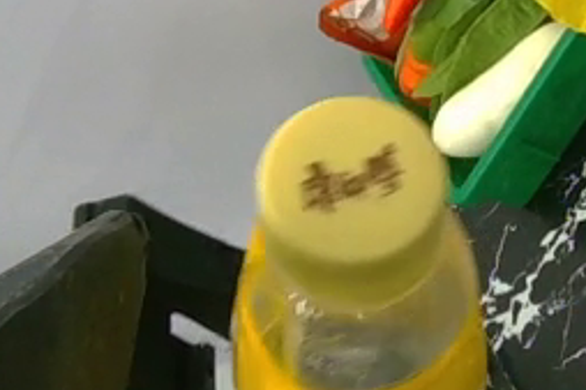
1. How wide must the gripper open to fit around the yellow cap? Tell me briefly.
Somewhere near 2.9 centimetres.
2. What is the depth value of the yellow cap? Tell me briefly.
14.2 centimetres from the camera.
